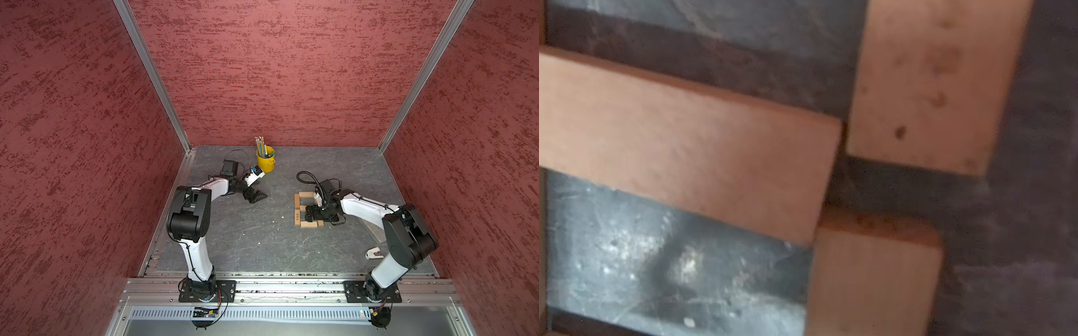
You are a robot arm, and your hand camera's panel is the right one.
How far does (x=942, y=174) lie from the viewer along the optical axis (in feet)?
0.303

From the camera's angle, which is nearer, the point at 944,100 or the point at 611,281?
the point at 944,100

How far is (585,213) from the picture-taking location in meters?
0.102

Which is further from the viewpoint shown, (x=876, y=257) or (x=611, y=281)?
(x=611, y=281)

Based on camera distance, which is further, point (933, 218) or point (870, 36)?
point (933, 218)

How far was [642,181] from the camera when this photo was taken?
0.083m

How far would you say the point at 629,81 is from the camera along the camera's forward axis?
0.253 ft

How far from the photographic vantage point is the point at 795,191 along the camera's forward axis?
8.1 centimetres

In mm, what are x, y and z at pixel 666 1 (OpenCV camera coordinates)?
(-33, -36, 87)

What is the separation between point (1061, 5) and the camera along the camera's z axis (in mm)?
83

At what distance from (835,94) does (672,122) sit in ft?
0.120

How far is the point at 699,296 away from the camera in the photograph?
4.14 inches

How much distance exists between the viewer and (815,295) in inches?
3.43

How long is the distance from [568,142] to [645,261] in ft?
0.127

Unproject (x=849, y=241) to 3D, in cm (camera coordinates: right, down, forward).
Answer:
(0.8, 1.4, 8.3)

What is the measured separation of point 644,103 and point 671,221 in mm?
34

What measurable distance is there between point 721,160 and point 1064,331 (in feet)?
0.282

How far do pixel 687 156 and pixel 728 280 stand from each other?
1.53 inches

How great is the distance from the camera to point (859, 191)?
9.5cm

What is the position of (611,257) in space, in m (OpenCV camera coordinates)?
(-0.057, 0.024, 0.104)

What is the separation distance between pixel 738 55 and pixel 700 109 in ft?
0.059
